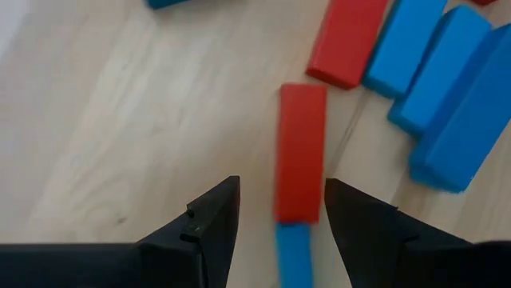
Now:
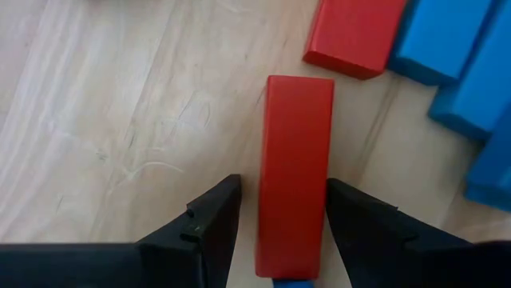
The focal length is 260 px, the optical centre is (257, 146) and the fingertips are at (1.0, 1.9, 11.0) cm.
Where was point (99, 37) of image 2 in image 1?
[163, 45]
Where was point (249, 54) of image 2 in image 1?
[267, 68]
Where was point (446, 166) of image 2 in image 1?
[396, 155]
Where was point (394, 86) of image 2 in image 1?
[366, 96]
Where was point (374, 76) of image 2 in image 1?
[353, 87]
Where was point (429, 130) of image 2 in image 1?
[386, 129]
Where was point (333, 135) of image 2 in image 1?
[325, 131]
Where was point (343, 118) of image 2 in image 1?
[330, 117]
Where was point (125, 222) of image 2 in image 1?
[165, 189]
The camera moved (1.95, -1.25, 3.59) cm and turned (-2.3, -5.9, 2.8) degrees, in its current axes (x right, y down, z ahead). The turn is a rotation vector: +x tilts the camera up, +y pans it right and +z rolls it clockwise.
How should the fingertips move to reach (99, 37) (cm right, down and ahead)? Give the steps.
Match in image 1: (163, 45)
Lens distortion: small
With the camera's turn undone = (163, 45) rotated by (2.3, 5.9, -2.8) degrees = (186, 40)
Parallax in x = 186 - 99 = 87 px
Pixels from centre = 186 - 257 = -71 px
Depth = (focal length × move right - pixels from centre × move ahead) / parallax = (260 × 1.95 - (-71) × 3.59) / 87 = (507 - (-254.89)) / 87 = 761.89 / 87 = 8.8 cm
Right of the camera = (x - centre x) × depth / focal length = (99 - 257) × 8.8 / 260 = -5.3 cm
Down from the camera = (y - centre y) × depth / focal length = (37 - 146) × 8.8 / 260 = -3.7 cm
From the fingertips = (right, down, depth) - fingertips = (-5.3, -3.7, 8.8) - (1.0, 1.9, 11.0) = (-6.3, -5.6, -2.2) cm
Between the fingers? no
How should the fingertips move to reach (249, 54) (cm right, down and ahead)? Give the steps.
Match in image 1: (267, 68)
Lens distortion: small
With the camera's turn undone = (267, 68) rotated by (2.3, 5.9, -2.8) degrees = (290, 55)
Parallax in x = 290 - 249 = 41 px
Pixels from centre = 290 - 257 = 33 px
Depth = (focal length × move right - pixels from centre × move ahead) / parallax = (260 × 1.95 - 33 × 3.59) / 41 = (507 - 118.47) / 41 = 388.53 / 41 = 9.5 cm
Right of the camera = (x - centre x) × depth / focal length = (249 - 257) × 9.5 / 260 = -0.3 cm
Down from the camera = (y - centre y) × depth / focal length = (54 - 146) × 9.5 / 260 = -3.4 cm
From the fingertips = (right, down, depth) - fingertips = (-0.3, -3.4, 9.5) - (1.0, 1.9, 11.0) = (-1.3, -5.3, -1.5) cm
Between the fingers? no
